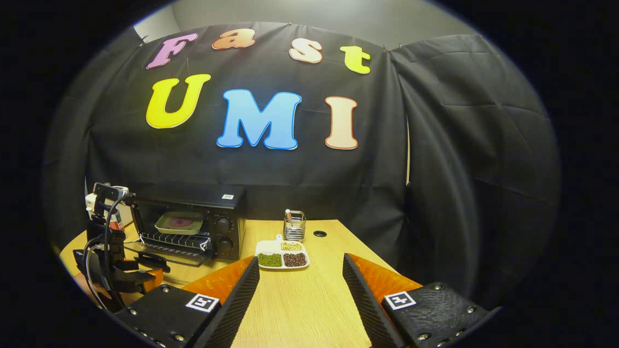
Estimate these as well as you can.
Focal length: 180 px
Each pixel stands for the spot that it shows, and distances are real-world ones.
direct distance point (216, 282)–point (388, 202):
920 mm
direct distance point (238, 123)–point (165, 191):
424 mm
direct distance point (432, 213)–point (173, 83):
1451 mm
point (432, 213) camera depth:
665 mm
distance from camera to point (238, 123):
671 mm
